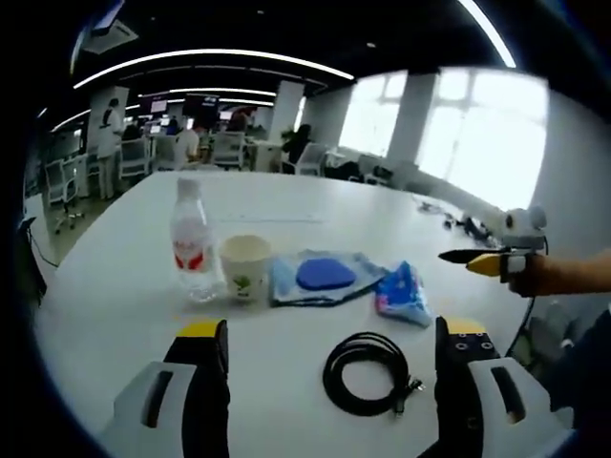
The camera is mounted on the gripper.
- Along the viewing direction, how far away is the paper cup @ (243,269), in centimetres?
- Roughly 24 centimetres from the viewpoint.
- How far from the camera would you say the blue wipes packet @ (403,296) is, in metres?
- About 0.33 metres.
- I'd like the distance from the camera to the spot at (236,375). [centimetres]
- Maybe 17 centimetres.
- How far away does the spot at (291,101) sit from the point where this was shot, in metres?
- Looks like 4.54 metres.
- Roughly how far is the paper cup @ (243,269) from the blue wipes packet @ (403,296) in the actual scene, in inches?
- Best guess: 10 inches.
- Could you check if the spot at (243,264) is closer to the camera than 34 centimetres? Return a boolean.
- True
